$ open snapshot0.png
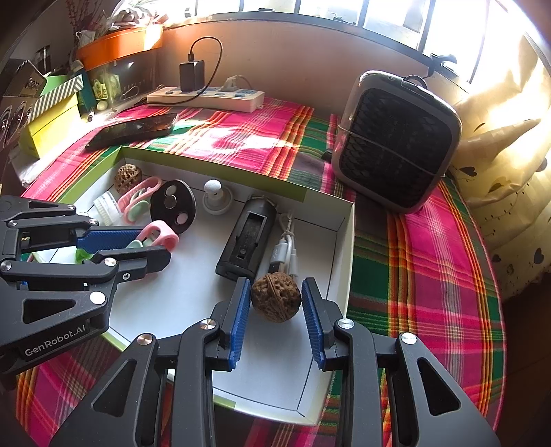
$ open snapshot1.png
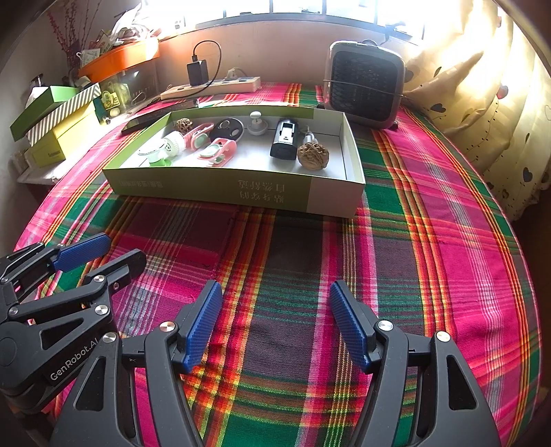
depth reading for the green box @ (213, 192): 15.9 cm
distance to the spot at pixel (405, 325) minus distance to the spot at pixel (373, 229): -4.8 cm
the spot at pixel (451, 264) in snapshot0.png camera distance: 17.4 cm
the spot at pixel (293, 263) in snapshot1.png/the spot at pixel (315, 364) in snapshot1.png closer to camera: The spot at pixel (315, 364) in snapshot1.png
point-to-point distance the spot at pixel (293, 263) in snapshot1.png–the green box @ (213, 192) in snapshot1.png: 8.2 cm
